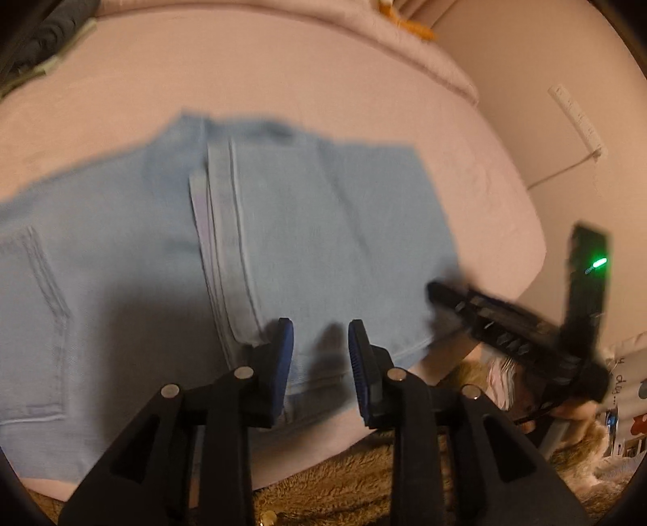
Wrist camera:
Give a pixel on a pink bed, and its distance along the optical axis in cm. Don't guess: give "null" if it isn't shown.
x=323, y=73, 25 cm
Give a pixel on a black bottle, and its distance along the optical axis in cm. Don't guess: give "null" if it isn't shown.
null
